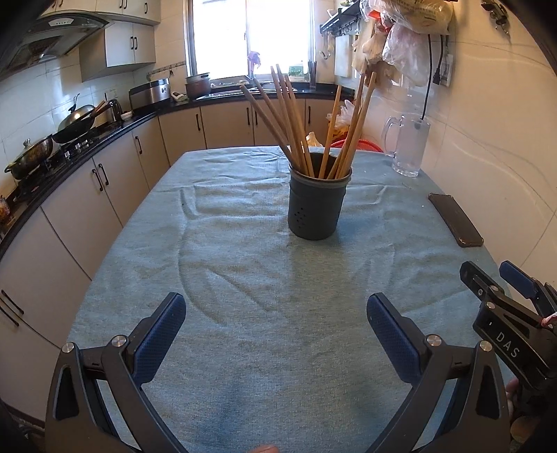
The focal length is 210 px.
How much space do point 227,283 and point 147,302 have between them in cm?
10.8

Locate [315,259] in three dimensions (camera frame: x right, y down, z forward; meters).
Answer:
(0.051, 0.035, 0.278)

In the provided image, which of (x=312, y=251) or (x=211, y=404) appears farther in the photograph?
(x=312, y=251)

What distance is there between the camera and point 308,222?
0.28 m

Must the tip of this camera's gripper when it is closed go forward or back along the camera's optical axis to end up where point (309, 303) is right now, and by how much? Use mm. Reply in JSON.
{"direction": "forward", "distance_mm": 99}

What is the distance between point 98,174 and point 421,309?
126.1cm

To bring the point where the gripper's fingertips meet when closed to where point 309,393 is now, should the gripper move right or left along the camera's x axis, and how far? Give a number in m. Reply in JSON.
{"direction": "right", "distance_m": 0.030}

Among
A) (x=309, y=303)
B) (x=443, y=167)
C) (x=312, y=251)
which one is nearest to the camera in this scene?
(x=309, y=303)

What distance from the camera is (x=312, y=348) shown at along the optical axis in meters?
0.19

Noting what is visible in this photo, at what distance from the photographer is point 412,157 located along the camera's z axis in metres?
0.44

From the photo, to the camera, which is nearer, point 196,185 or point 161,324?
point 161,324

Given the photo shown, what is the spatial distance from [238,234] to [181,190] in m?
0.20

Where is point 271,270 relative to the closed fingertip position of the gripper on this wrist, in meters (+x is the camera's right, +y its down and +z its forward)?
(-0.006, 0.012, 0.135)

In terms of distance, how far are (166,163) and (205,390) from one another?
5.686 feet

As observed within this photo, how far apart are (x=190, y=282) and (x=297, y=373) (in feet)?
0.54

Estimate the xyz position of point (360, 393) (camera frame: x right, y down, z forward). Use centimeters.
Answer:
(7.9, 15.2, 14.8)

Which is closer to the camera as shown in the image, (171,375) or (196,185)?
(171,375)

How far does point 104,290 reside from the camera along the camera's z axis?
0.23 meters

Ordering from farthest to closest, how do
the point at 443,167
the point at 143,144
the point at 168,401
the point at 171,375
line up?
the point at 143,144 → the point at 443,167 → the point at 171,375 → the point at 168,401

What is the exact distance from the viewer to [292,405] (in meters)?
0.15

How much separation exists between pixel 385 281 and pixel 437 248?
0.448 ft

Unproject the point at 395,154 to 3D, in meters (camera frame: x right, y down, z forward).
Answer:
(0.312, -0.207, 0.477)

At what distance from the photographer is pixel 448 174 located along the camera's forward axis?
1.628 feet

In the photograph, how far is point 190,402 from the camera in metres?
0.14

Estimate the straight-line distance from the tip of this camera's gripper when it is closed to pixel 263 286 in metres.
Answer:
0.12

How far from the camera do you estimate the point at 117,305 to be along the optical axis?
21.2cm

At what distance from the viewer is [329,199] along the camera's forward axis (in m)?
0.25
